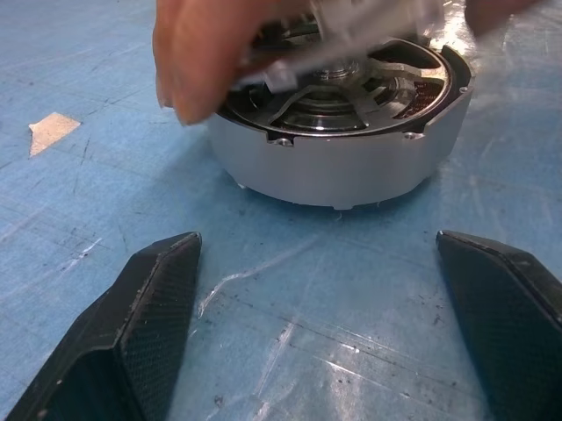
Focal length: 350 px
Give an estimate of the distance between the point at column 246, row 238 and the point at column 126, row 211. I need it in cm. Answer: 4.8 cm
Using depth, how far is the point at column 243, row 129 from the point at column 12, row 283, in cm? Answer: 8.8 cm
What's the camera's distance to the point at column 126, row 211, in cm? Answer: 12.6 cm
